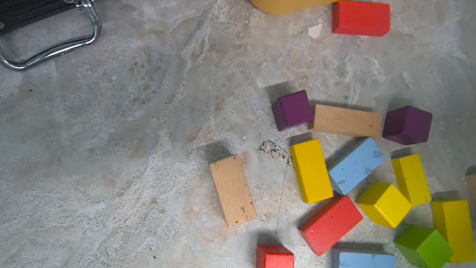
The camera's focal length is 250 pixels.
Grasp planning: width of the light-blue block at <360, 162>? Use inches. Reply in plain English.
To grasp the light-blue block at <360, 162>, the gripper must open about 1.2 in.
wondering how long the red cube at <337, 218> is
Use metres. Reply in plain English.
At its longest, the red cube at <337, 218> measures roughly 0.063 m.
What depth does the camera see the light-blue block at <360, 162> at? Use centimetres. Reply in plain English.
The estimated depth of the light-blue block at <360, 162> from the camera is 26.5 cm.
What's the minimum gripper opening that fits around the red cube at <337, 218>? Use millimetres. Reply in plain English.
A grasp on the red cube at <337, 218> requires a jaw opening of about 34 mm.
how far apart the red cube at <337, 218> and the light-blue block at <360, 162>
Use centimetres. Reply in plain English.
The light-blue block at <360, 162> lies at a distance from the red cube at <337, 218> of about 6.0 cm.
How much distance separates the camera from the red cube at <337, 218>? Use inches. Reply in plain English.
The red cube at <337, 218> lies at roughly 10.2 in from the camera.
